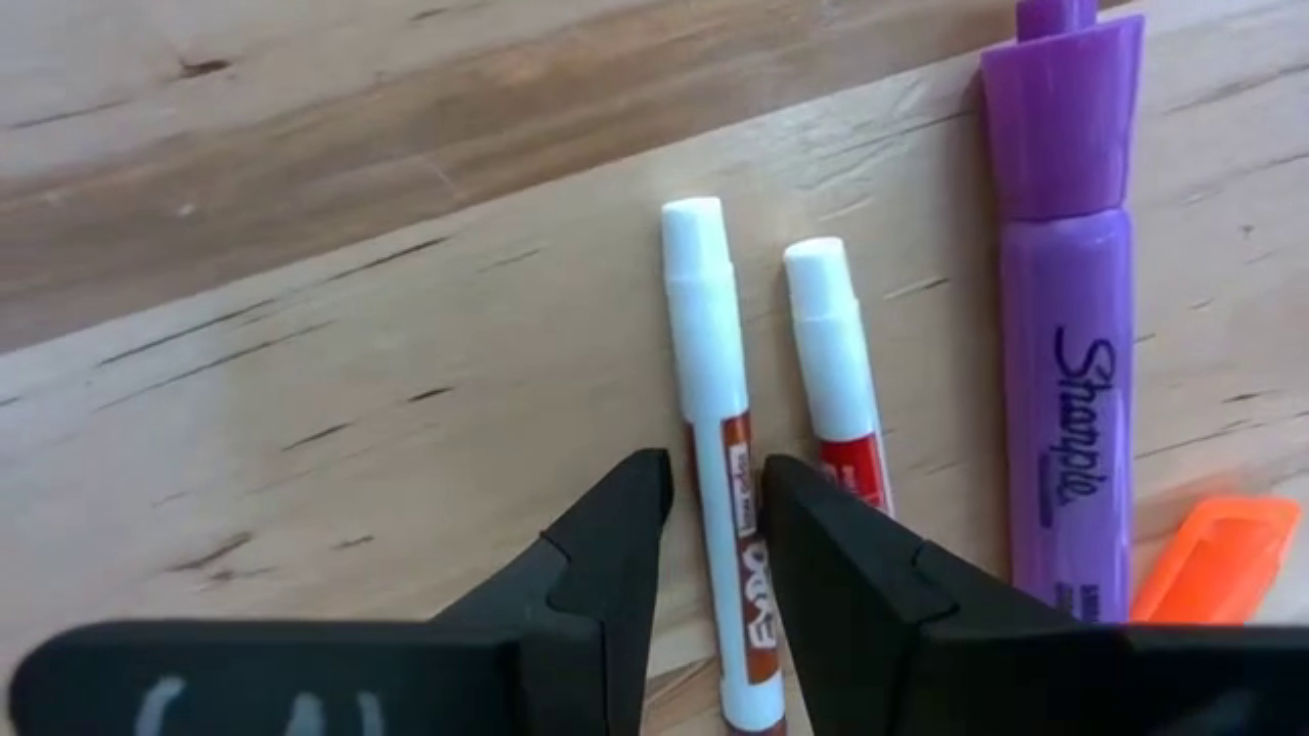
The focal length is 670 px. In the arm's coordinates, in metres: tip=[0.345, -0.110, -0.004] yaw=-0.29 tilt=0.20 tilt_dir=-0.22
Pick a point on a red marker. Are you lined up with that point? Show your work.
Red marker: pixel (825, 305)
Going straight down, the gripper lands at: (720, 489)
Offset right in the picture: about 0.011 m
Offset up in the picture: about 0.034 m
Picture right, in the arm's axes = (cos(yaw), sin(yaw)) = (cos(-0.29), sin(-0.29)) = (0.958, -0.286)
Picture up, in the arm's axes = (-sin(yaw), cos(yaw)) = (0.286, 0.958)
Move = offset right * picture right + offset up * picture up = 0.011 * (0.958, -0.286) + 0.034 * (0.286, 0.958) = (0.020, 0.029) m
New position = tip + move = (0.345, -0.110) + (0.020, 0.029) = (0.365, -0.081) m
Length of the move = sqrt(0.020^2 + 0.029^2) = 0.035 m
Lined up (within 0.02 m)? 0.035 >= 0.02, so no
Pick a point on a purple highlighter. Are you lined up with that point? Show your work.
Purple highlighter: pixel (1060, 78)
Going straight down, the gripper lands at: (720, 489)
Offset right in the picture: about 0.037 m
Offset up in the picture: about 0.062 m
Picture right, in the arm's axes = (cos(yaw), sin(yaw)) = (cos(-0.29), sin(-0.29)) = (0.958, -0.286)
Picture up, in the arm's axes = (-sin(yaw), cos(yaw)) = (0.286, 0.958)
Move = offset right * picture right + offset up * picture up = 0.037 * (0.958, -0.286) + 0.062 * (0.286, 0.958) = (0.053, 0.049) m
New position = tip + move = (0.345, -0.110) + (0.053, 0.049) = (0.398, -0.061) m
Length of the move = sqrt(0.053^2 + 0.049^2) = 0.072 m
Lined up (within 0.02 m)? 0.072 >= 0.02, so no
